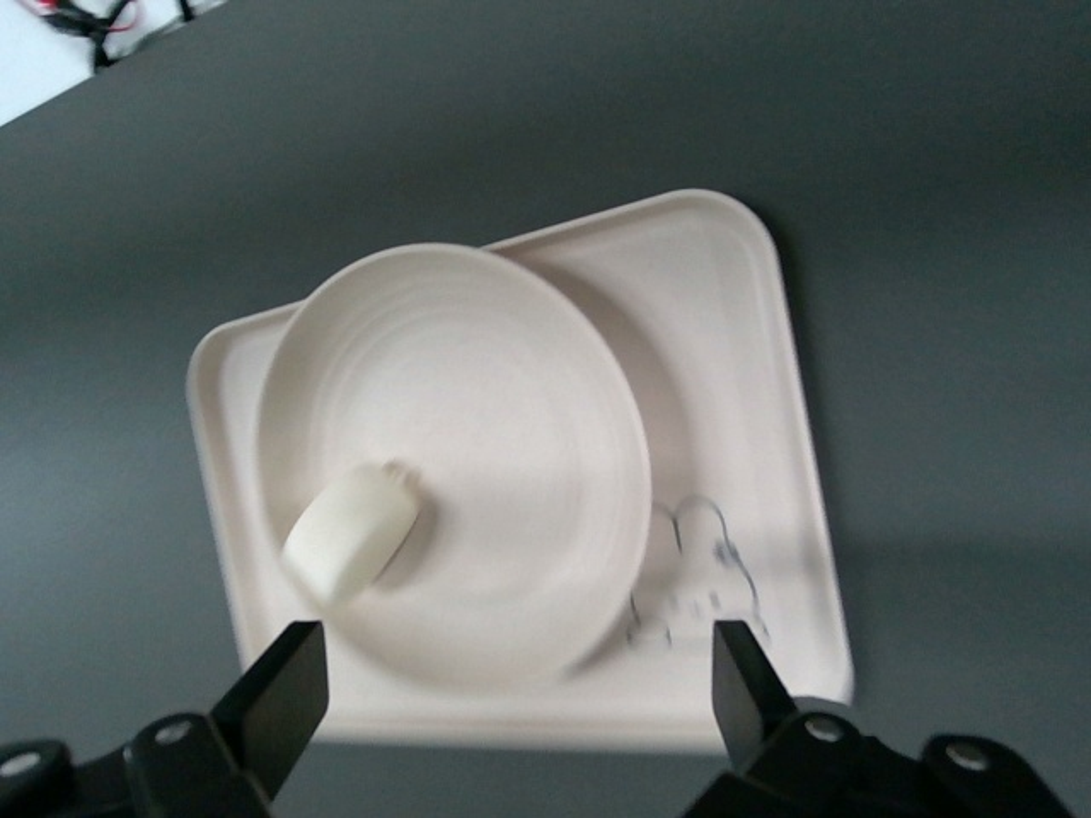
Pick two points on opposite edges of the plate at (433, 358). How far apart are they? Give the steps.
Actual size ≈ 20.4 cm
Edges: (453, 246), (453, 685)
Size in pixels = 685 − 246 = 439 px
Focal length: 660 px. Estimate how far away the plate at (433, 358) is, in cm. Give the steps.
Depth = focal length × actual size ÷ size in pixels = 660 × 20.4 ÷ 439 = 30.7 cm
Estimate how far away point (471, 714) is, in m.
0.318
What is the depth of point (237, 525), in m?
0.363
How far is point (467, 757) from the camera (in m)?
0.322
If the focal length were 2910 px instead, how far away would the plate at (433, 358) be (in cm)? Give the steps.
Depth = focal length × actual size ÷ size in pixels = 2910 × 20.4 ÷ 439 = 135.2 cm
